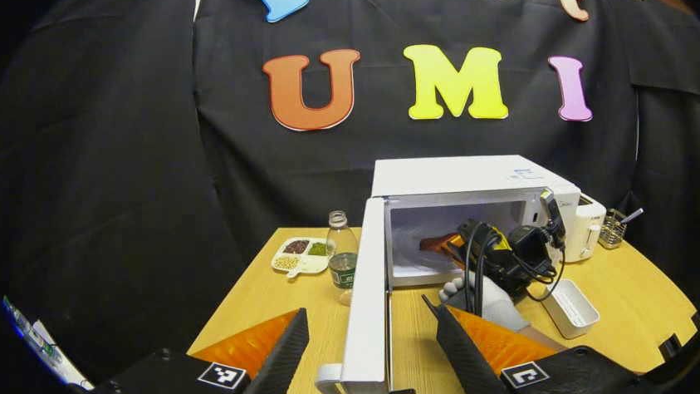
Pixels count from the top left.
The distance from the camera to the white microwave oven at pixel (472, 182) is 43.4 cm.
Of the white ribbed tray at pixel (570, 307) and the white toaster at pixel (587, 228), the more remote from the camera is the white toaster.
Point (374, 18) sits 67.5 cm from the camera.
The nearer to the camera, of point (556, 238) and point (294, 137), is point (556, 238).
